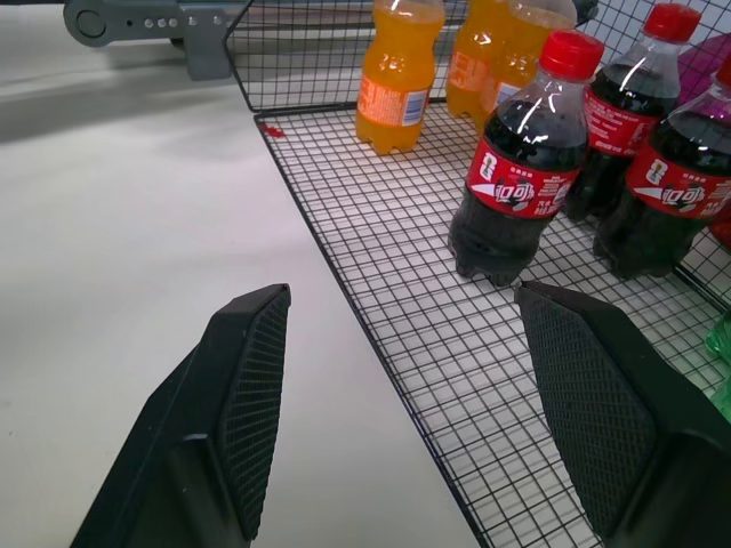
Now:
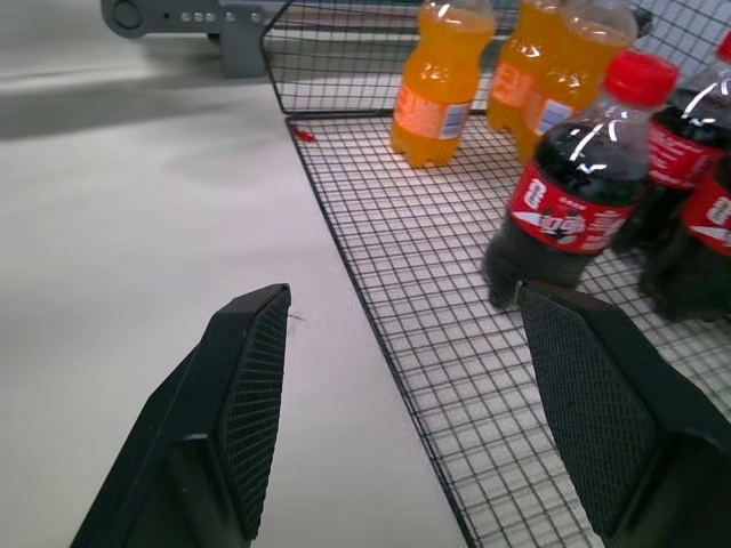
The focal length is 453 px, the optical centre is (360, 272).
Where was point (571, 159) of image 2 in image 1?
[518, 132]
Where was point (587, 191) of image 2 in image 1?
[533, 160]
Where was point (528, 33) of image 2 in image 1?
[478, 22]
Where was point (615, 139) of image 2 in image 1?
[554, 111]
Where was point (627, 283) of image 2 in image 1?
[584, 248]
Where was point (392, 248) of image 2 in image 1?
[364, 231]
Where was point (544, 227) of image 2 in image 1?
[499, 197]
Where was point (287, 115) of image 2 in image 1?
[255, 113]
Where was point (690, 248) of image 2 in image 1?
[634, 209]
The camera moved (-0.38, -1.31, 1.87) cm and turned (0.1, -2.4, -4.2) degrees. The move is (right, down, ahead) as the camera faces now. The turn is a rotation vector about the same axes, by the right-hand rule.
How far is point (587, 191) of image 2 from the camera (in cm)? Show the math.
Same point in image 1: (533, 160)
Lens distortion: small
Corrected for the turn = (533, 160) rotated by (-0.1, 2.4, 4.2) degrees = (563, 173)
Parallax in x = 563 - 587 = -24 px
Pixels from centre = 563 - 360 = 203 px
Depth = (focal length × move right - pixels from centre × move ahead) / parallax = (453 × (-0.38) - 203 × 1.87) / (-24) = (-172.14 - 379.61) / (-24) = -551.75 / (-24) = 23.0 cm
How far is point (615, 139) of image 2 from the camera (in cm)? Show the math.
Same point in image 1: (554, 111)
Lens distortion: small
Corrected for the turn = (554, 111) rotated by (-0.1, 2.4, 4.2) degrees = (588, 124)
Parallax in x = 588 - 615 = -27 px
Pixels from centre = 588 - 360 = 228 px
Depth = (focal length × move right - pixels from centre × move ahead) / parallax = (453 × (-0.38) - 228 × 1.87) / (-27) = (-172.14 - 426.36) / (-27) = -598.5 / (-27) = 22.2 cm
